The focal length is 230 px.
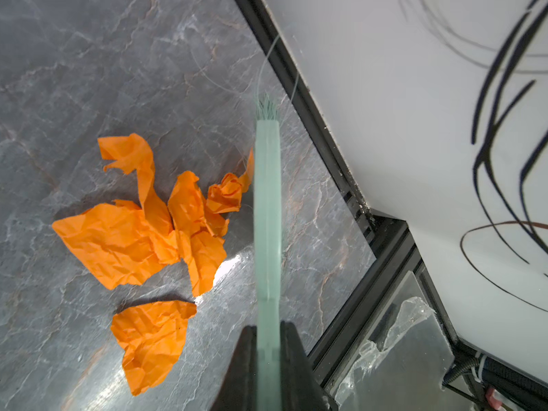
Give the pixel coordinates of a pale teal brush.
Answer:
[268,213]

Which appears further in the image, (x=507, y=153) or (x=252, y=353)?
(x=507, y=153)

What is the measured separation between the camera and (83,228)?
5.60 inches

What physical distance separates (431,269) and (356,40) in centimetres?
30.5

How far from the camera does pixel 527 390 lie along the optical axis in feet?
1.122

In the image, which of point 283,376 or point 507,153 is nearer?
point 283,376

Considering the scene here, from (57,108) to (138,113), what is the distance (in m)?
0.044

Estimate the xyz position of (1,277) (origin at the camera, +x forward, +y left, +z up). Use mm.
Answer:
(132, 164, -40)

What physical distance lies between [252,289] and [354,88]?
0.210 meters

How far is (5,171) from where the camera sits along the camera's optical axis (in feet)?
0.422

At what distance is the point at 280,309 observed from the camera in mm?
231

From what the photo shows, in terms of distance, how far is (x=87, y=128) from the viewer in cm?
14.5

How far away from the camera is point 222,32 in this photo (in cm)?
18.0

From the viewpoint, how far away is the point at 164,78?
0.537 ft

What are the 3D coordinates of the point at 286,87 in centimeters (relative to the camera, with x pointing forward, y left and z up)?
(21.8, -1.1, 10.4)

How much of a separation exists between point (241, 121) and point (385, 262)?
0.244 m

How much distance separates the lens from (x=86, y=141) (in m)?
0.146

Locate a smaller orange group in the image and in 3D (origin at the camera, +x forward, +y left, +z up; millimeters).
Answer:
[145, 231], at (157, 90, -17)

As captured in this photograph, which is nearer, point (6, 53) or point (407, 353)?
point (6, 53)
